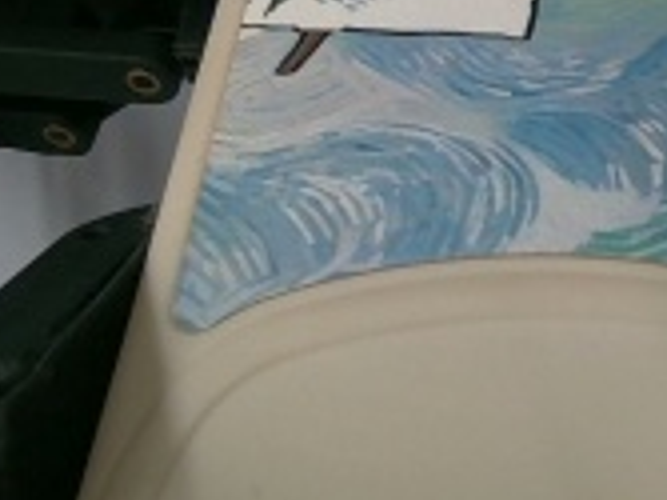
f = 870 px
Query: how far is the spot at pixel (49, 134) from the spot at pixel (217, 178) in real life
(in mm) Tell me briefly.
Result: About 68mm.
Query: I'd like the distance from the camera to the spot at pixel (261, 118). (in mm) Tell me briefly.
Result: Roughly 89mm from the viewpoint.
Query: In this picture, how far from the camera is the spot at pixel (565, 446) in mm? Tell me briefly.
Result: Close to 70mm.
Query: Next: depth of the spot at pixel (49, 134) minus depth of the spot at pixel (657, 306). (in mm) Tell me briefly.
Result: About 71mm.
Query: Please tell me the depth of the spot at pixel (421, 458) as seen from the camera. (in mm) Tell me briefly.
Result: I'd estimate 71mm.
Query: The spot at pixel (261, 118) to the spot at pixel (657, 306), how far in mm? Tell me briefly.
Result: roughly 43mm
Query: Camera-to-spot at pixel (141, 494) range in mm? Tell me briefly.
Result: About 73mm from the camera.
